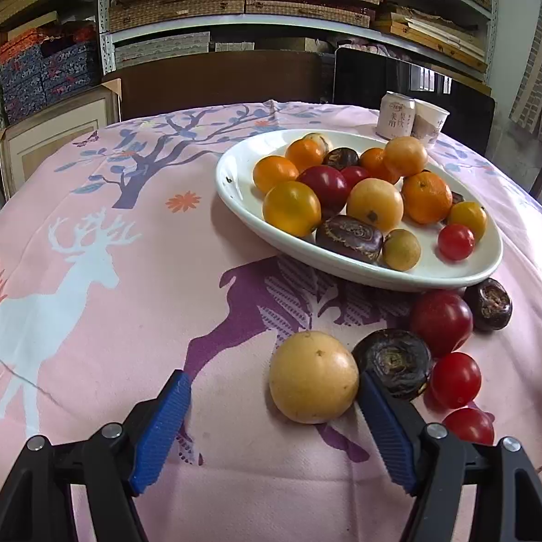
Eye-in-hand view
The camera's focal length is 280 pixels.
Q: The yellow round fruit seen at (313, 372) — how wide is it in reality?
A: Just about 37mm.
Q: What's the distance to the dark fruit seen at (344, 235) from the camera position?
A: Estimated at 161mm.
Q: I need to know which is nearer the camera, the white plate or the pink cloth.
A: Looks like the pink cloth.
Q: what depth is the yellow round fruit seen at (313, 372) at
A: Maybe 105mm.
